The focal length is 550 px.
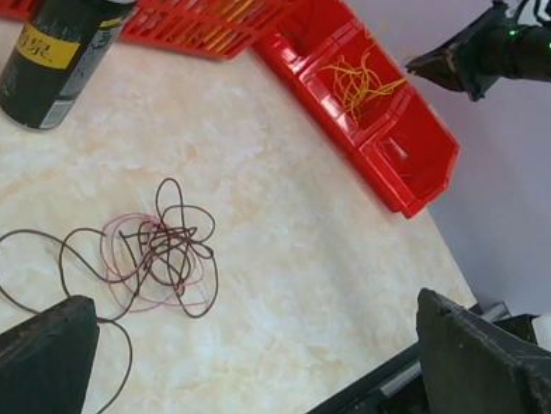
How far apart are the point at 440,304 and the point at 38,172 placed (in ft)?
1.228

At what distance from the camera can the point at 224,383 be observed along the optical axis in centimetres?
44.7

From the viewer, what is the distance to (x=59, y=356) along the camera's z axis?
11.8 centimetres

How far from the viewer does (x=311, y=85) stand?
2.369 ft

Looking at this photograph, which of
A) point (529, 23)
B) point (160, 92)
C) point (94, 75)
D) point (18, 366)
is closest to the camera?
point (18, 366)

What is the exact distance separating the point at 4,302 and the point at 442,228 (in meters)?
0.718

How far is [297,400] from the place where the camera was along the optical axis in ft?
1.612

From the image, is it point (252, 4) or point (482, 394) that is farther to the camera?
point (252, 4)

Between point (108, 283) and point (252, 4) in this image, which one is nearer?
point (108, 283)

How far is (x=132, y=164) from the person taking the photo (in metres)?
0.496

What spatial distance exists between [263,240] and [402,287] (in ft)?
0.761

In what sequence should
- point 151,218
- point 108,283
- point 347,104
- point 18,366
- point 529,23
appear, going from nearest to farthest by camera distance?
point 18,366, point 108,283, point 151,218, point 529,23, point 347,104

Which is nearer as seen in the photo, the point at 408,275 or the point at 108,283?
the point at 108,283

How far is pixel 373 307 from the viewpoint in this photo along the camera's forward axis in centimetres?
63.9

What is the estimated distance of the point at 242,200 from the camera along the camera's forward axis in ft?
1.887

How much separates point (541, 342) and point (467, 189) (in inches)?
15.82

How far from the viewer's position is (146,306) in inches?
17.04

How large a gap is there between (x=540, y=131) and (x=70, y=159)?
661 mm

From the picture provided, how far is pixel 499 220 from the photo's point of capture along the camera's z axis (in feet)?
2.814

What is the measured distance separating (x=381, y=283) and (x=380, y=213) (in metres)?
0.117

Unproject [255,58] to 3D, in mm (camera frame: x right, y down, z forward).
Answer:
(-27, -193, 728)

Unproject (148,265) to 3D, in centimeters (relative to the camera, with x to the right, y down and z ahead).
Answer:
(-10.6, 4.9, 45.3)

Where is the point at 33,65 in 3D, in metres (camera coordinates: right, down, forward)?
(-0.173, -0.101, 0.387)
